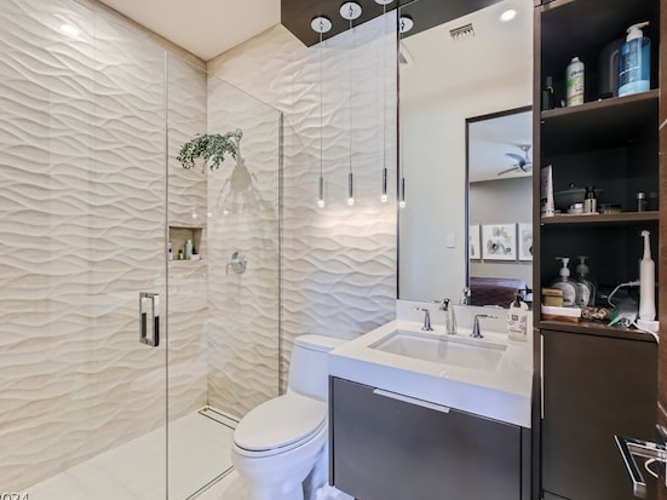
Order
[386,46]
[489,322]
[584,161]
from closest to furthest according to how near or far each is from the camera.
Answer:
[584,161], [489,322], [386,46]

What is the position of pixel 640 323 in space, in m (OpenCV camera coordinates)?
(0.84, 0.20, 0.84)

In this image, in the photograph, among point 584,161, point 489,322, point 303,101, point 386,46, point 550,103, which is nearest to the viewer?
point 550,103

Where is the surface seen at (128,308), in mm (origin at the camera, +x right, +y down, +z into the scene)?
(-1290, 367, 2043)

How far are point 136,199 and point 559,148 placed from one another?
2.31 meters

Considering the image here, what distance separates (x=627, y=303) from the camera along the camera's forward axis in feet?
3.12

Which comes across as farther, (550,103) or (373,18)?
(373,18)

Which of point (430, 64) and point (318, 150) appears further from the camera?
point (318, 150)

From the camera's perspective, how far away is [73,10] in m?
1.83

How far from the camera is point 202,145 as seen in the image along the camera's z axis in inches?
92.0

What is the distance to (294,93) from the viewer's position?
81.2 inches

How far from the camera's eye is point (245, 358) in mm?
2292

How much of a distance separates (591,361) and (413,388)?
1.66 ft

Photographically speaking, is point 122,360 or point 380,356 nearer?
point 380,356

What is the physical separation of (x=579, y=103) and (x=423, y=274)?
93 cm

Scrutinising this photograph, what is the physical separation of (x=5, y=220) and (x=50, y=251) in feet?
0.75

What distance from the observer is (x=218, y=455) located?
1927 millimetres

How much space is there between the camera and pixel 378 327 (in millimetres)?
1726

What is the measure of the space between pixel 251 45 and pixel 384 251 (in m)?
1.77

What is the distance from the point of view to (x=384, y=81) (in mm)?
1713

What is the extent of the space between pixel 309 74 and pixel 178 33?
998mm

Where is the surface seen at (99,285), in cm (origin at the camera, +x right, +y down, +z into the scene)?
(-141, 21, 196)

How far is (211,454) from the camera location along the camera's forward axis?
76.2 inches
